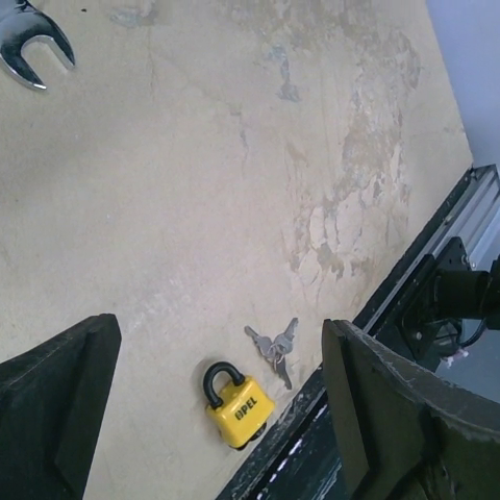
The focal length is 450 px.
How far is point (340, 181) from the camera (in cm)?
49.3
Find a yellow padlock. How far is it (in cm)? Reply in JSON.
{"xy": [240, 408], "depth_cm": 35.6}
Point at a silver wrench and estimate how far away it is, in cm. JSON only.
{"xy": [22, 25], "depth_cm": 28.0}
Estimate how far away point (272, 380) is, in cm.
41.6
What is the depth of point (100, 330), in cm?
12.9
